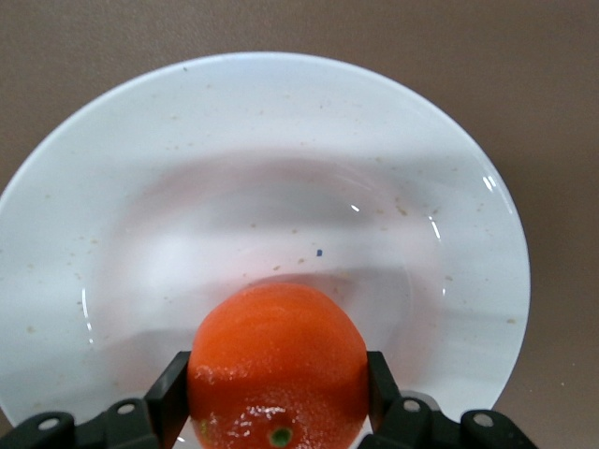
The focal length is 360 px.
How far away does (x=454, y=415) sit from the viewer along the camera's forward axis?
186mm

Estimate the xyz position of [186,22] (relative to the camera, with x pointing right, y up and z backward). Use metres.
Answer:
(-0.045, 0.081, -0.141)

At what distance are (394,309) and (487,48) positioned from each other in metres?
0.128

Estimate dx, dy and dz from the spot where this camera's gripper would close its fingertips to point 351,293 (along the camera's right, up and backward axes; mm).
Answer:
(35, 29, -20)

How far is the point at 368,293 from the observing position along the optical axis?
0.605 ft

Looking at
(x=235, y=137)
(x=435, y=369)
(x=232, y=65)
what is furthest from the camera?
(x=435, y=369)

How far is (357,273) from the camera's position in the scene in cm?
18.0

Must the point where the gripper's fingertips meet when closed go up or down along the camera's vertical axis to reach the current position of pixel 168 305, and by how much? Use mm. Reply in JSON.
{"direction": "up", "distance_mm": 26}

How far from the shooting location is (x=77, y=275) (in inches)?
5.99

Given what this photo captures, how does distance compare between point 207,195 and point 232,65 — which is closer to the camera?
point 232,65

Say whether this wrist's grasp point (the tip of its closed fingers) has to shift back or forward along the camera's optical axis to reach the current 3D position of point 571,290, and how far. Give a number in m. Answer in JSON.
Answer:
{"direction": "forward", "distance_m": 0.038}

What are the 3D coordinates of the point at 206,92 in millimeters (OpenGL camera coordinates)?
(-33, 47, -124)

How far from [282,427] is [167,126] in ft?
0.364

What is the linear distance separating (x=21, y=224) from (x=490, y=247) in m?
0.187

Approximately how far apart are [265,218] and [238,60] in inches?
2.76

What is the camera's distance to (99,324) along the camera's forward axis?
0.164 meters

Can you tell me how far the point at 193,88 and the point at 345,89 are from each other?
52mm

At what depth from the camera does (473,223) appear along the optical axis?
0.509 ft

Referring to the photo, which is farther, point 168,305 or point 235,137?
point 168,305

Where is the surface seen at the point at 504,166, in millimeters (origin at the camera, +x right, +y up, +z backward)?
(98, 30, -175)

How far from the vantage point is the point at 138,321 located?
171mm

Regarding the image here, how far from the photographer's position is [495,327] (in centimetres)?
17.1

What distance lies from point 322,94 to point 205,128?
46 millimetres

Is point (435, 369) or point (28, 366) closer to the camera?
point (28, 366)

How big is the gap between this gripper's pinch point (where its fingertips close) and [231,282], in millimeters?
44

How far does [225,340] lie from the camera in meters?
0.127

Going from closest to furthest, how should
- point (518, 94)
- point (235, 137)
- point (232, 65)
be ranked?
point (232, 65), point (235, 137), point (518, 94)
